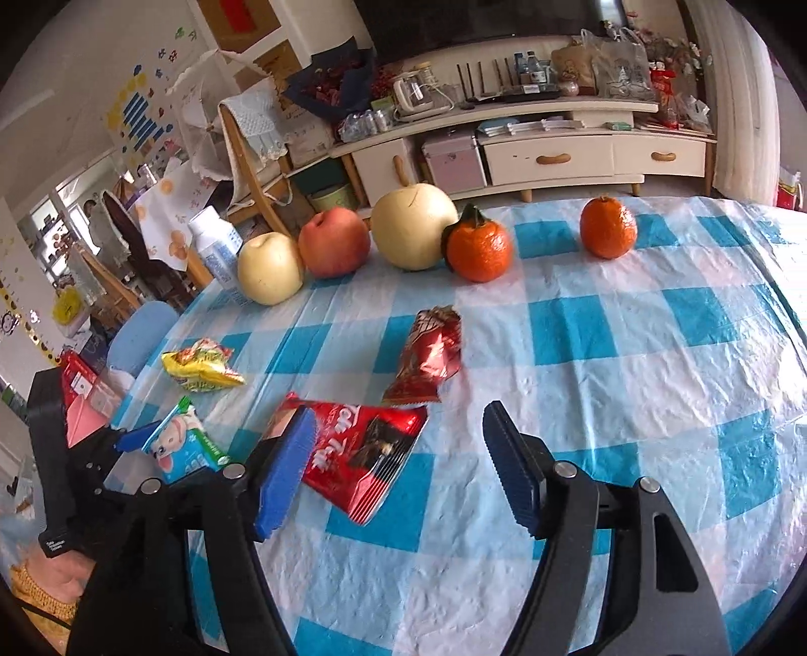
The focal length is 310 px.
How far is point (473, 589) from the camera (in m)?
0.101
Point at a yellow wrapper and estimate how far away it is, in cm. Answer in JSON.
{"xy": [200, 367], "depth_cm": 22.8}
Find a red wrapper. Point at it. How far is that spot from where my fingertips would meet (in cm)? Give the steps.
Where the fingertips would meet: at (401, 414), depth ≈ 12.9 cm
Red wrapper: at (429, 358), depth ≈ 17.0 cm
Forward = object depth - fingertip depth = 17.0 - 12.9 = 4.1 cm
Right of the fingertips ≈ 1.6 cm
Down from the fingertips ≈ -2.0 cm
Straight-line distance = √(forward² + right² + down²) = √(4.1² + 1.6² + (-2.0)²) = 4.8 cm
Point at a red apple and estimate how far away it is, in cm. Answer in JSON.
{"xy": [334, 242], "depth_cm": 29.1}
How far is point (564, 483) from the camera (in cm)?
6.6
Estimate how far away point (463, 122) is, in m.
0.994
